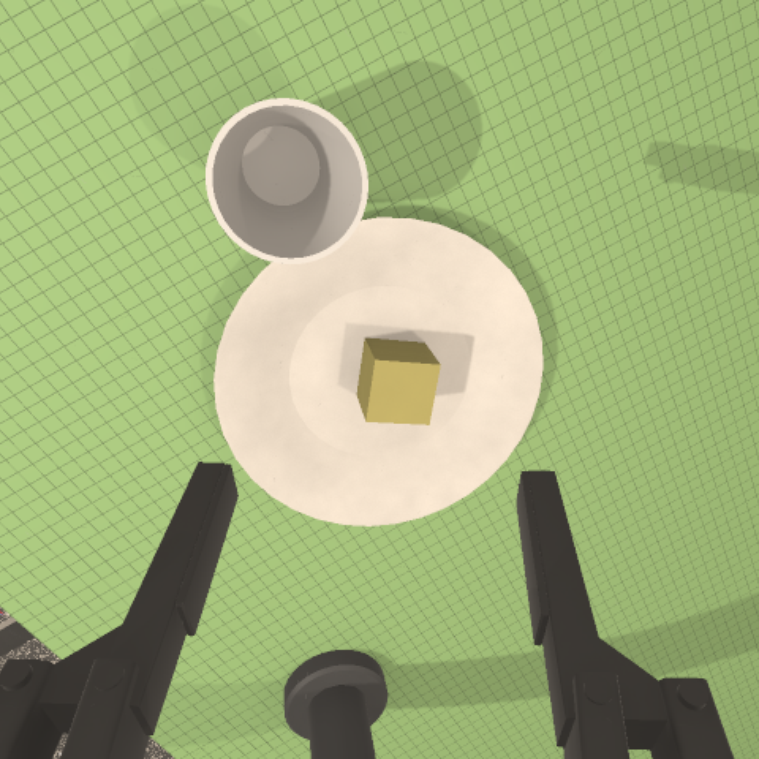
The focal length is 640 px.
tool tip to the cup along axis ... 28.7 cm
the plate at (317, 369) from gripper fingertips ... 31.1 cm
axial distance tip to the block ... 22.7 cm
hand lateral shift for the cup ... 7.8 cm to the left
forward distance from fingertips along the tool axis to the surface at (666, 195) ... 35.0 cm
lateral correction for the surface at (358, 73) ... left
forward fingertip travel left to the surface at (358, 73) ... 31.8 cm
